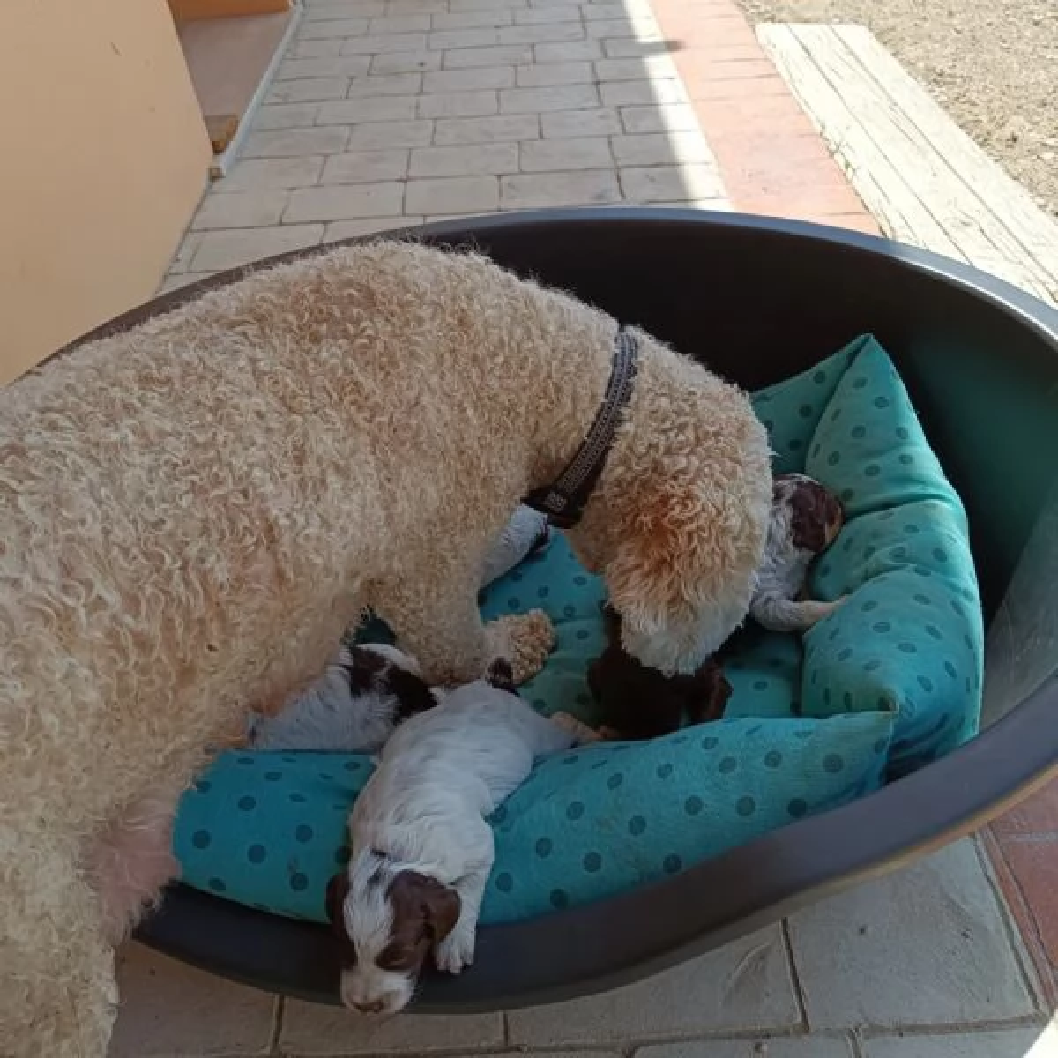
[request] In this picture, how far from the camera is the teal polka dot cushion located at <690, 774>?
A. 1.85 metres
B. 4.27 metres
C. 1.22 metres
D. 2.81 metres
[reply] C
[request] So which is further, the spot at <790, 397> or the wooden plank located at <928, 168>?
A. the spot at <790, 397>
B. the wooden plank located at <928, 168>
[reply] B
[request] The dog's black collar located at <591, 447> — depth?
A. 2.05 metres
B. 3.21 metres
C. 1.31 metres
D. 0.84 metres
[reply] C
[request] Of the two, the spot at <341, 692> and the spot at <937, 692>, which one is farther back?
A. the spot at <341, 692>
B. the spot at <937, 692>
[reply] A
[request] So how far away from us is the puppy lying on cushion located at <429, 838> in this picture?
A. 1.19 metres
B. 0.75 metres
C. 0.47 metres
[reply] A
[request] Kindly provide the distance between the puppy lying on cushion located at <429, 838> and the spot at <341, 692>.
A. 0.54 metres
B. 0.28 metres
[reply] B
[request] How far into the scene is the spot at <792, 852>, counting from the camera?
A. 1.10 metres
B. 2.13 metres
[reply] A
